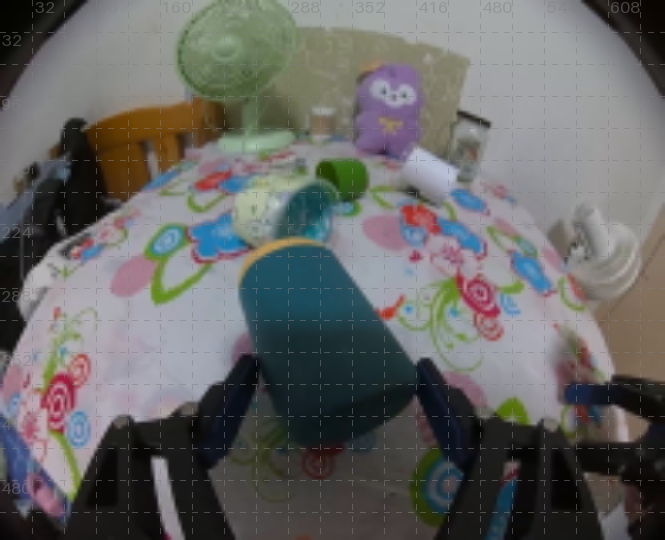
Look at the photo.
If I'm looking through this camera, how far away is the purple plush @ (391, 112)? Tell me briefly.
That's 39.6 centimeters.
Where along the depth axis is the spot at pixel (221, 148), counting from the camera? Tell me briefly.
Close to 42.1 centimeters.
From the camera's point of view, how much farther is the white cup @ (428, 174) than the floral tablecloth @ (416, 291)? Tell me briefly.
Around 8.8 centimeters, I think.
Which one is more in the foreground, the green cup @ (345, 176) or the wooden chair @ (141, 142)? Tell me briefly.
Should be the green cup.
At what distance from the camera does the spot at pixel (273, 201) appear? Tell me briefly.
About 16.9 centimeters.
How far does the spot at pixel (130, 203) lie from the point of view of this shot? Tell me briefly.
It's 27.5 centimeters away.
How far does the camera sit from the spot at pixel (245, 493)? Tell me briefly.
Estimated at 9.7 centimeters.
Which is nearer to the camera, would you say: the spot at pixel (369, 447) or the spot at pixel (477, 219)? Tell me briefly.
The spot at pixel (369, 447) is in front.
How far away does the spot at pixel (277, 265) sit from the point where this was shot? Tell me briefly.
It's roughly 12.9 centimeters from the lens.
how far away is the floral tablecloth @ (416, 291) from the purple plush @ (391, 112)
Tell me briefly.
39.2 centimeters
